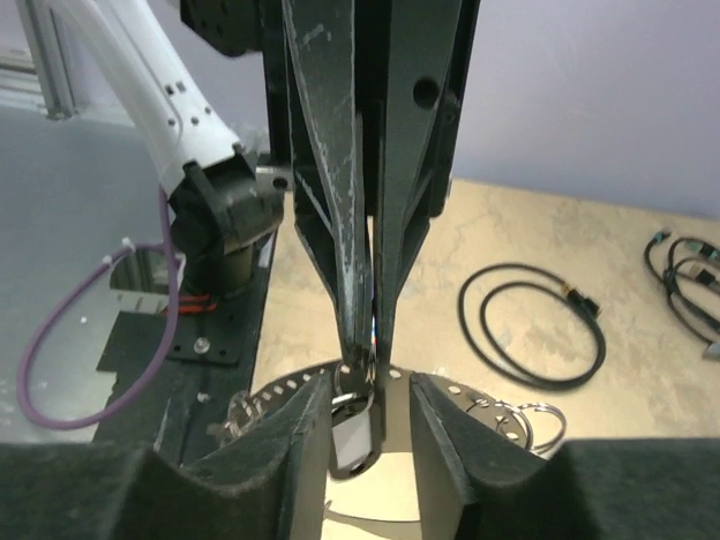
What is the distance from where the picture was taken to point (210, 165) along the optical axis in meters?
0.411

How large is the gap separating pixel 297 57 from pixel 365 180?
4.2cm

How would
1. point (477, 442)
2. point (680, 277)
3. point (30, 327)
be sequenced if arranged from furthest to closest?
point (680, 277) → point (30, 327) → point (477, 442)

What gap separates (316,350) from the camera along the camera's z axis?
490 mm

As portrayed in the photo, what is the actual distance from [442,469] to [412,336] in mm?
448

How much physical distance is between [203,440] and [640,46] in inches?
26.95

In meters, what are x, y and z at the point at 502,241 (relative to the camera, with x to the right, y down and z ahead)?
(0.189, -0.037, 0.656)

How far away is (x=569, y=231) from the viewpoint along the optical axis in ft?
2.293

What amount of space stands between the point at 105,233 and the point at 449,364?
384 millimetres

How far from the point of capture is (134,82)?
395mm

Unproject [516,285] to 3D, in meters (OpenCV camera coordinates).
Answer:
(0.190, 0.019, 0.600)

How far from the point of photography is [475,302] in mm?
570

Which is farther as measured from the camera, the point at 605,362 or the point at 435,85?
the point at 605,362

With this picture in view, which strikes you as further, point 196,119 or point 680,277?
point 680,277

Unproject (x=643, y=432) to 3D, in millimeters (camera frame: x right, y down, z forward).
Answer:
(284, 162, 486)

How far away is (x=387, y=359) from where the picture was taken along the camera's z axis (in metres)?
0.149

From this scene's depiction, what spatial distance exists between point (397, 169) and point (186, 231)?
322 millimetres

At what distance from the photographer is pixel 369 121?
0.531ft

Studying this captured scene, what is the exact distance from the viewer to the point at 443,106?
17.4 cm

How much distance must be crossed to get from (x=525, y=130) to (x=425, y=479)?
2.291 feet

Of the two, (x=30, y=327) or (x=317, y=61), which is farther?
(x=30, y=327)

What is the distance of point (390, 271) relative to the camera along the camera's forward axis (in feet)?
0.479

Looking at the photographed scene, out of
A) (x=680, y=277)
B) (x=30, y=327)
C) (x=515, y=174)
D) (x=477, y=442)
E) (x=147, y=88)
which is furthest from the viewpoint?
(x=515, y=174)
